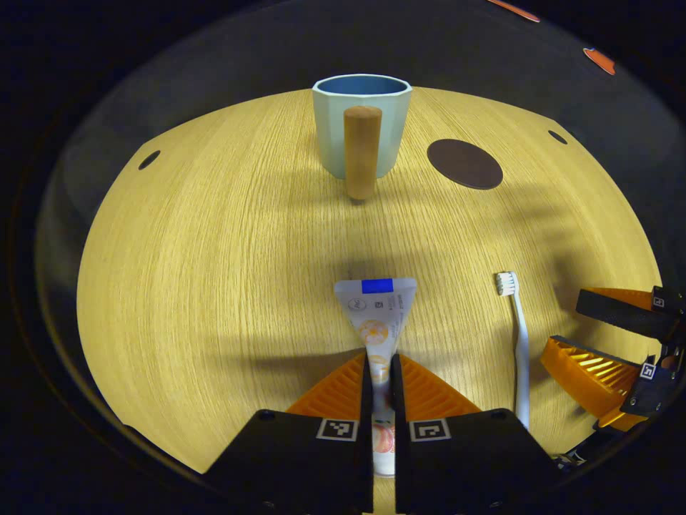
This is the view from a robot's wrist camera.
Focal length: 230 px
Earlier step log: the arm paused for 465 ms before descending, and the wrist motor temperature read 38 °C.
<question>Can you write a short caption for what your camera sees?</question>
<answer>A robot gripper works over a wooden tabletop set with a few bathroom items.</answer>
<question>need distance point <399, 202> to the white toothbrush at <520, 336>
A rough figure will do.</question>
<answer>About 16 cm</answer>
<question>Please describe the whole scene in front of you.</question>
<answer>I'm looking down at a light wood-grain table with a pale blue cup with a wooden handle near the far side and a dark round patch beside it. A white tube is between my gripper's fingers, and a white toothbrush lies to the right. Another orange and black gripper reaches in from the right edge.</answer>
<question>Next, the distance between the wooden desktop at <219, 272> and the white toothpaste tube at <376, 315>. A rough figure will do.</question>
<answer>About 14 cm</answer>
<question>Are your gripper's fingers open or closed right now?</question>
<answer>My gripper's fingers are nearly closed, pinched around a tube.</answer>
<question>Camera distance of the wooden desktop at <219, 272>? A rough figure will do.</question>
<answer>About 18 cm</answer>
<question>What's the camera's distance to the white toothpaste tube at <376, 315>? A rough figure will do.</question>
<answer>About 13 cm</answer>
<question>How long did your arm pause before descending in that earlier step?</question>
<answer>My arm paused for 465 ms before descending.</answer>
